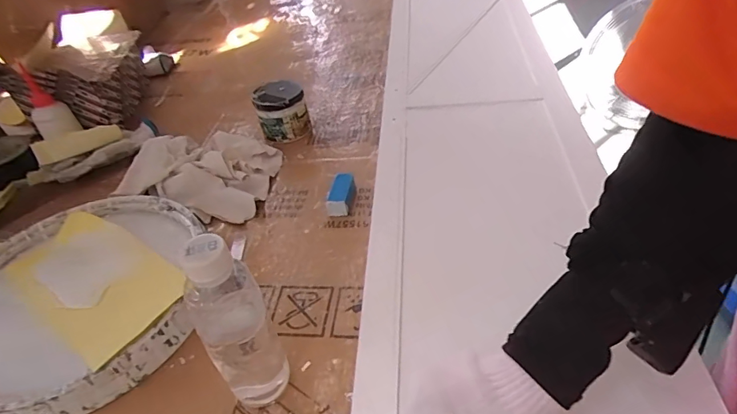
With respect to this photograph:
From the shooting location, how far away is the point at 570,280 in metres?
0.35

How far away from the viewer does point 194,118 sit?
892 millimetres

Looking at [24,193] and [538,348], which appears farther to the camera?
[24,193]

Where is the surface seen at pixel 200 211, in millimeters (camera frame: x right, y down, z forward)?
(-227, 7, 611)

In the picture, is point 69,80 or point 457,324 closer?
point 457,324

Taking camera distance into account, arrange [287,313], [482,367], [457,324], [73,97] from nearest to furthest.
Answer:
[482,367] → [287,313] → [457,324] → [73,97]

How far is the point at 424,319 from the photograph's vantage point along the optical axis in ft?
1.92

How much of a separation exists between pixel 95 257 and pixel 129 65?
1.540 feet

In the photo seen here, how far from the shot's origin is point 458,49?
2.858ft

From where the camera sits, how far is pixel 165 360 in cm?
45.1

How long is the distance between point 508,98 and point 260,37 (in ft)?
2.11

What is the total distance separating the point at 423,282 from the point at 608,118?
147.5 centimetres

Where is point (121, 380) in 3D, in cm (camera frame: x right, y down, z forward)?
(-23.1, 16.3, 42.5)

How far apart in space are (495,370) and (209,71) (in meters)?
0.88

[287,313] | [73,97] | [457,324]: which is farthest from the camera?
[73,97]

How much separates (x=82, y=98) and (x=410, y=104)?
53.1cm

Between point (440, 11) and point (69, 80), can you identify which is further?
point (440, 11)

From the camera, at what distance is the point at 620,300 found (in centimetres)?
31.0

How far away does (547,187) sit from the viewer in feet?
2.10

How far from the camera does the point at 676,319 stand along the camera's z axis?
0.32 m

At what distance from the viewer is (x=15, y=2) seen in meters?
0.84

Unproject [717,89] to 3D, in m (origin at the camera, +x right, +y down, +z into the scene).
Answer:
(0.196, -0.066, 0.254)

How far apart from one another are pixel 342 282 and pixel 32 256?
38.1cm
